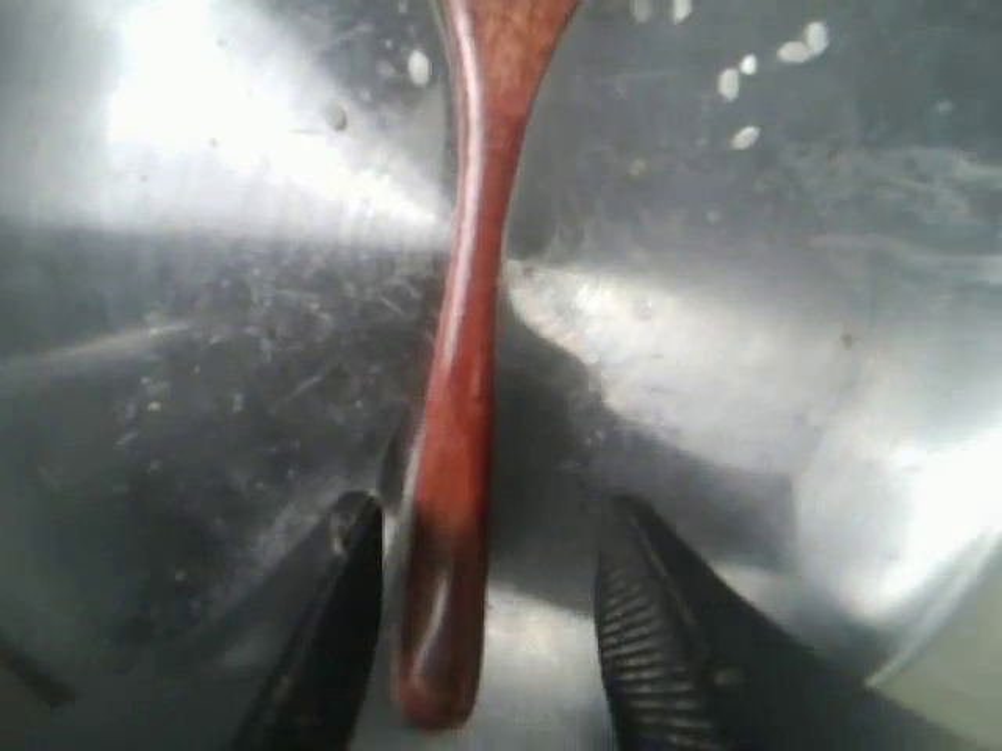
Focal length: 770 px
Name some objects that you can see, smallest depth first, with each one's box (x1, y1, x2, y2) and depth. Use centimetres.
- red wooden spoon: [395, 0, 578, 729]; 11.2 cm
- white rice grain: [407, 49, 432, 88]; 12.4 cm
- white rice grain: [803, 20, 830, 56]; 12.6 cm
- white rice grain: [777, 41, 814, 64]; 12.7 cm
- white rice grain: [717, 67, 741, 102]; 12.8 cm
- white rice grain: [731, 125, 761, 150]; 12.9 cm
- metal bowl: [0, 0, 1002, 748]; 13.3 cm

